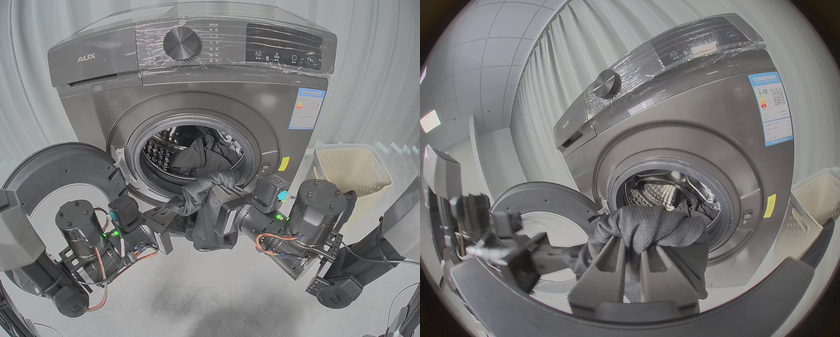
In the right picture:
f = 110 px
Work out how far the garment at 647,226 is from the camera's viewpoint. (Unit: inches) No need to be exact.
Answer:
around 2 in
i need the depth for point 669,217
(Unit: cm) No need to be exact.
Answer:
around 6 cm
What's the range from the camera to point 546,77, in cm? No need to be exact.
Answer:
around 99 cm
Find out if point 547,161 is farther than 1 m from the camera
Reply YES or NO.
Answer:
YES
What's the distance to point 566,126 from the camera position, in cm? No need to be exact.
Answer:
around 30 cm
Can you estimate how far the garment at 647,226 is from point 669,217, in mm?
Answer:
around 15 mm
